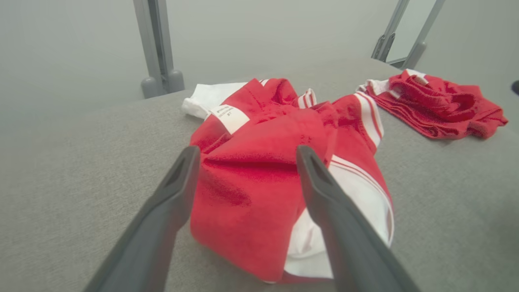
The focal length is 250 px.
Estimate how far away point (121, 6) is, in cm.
49.8
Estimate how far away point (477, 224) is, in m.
0.23
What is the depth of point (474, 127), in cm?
33.2
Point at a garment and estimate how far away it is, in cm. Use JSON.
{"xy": [445, 109], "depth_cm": 32.9}
